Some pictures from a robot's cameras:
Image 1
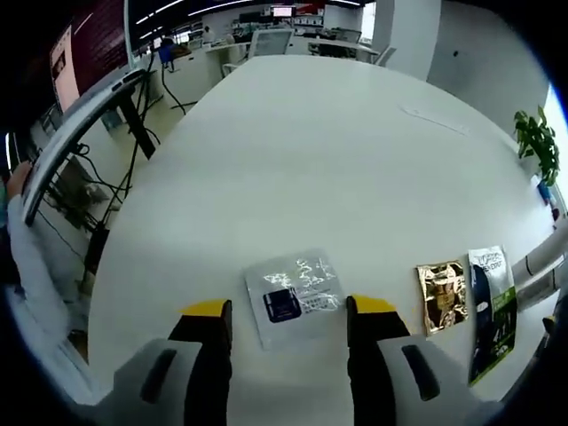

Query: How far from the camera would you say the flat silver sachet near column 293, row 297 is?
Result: 12.4 cm
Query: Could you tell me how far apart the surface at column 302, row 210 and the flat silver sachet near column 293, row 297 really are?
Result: 7.6 cm
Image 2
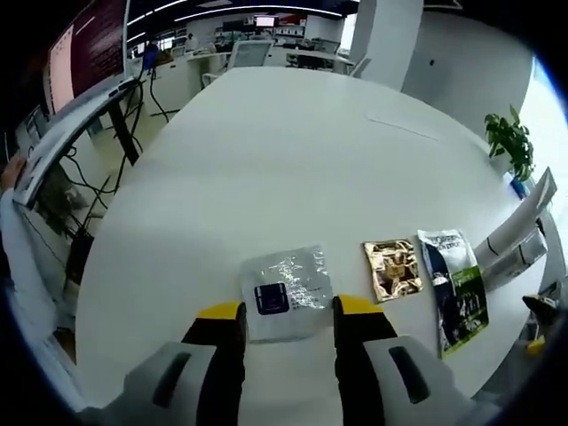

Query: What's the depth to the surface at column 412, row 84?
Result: 220.4 cm
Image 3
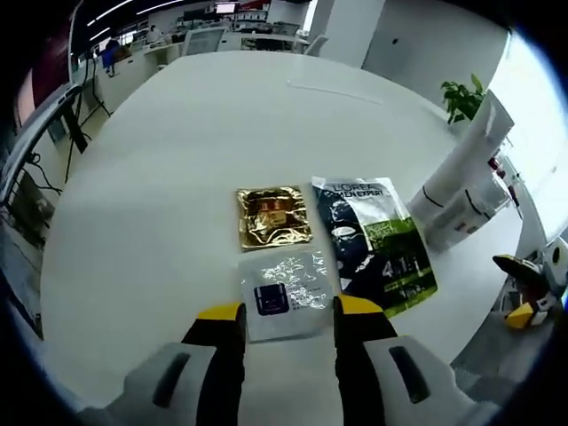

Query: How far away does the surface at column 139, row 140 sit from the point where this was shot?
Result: 20.9 cm
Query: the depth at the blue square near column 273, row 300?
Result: 13.4 cm
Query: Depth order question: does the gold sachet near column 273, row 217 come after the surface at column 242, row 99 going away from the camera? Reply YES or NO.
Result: NO
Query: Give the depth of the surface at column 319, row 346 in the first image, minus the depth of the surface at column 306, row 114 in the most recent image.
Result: -19.1 cm
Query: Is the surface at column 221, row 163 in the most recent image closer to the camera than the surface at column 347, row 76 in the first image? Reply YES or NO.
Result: YES
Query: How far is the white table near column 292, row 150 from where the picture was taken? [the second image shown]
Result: 25.9 cm
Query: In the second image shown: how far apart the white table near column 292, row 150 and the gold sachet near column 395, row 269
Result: 20.2 cm
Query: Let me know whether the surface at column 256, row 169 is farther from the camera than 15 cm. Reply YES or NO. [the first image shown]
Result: YES
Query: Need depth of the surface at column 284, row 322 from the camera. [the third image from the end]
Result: 11.4 cm
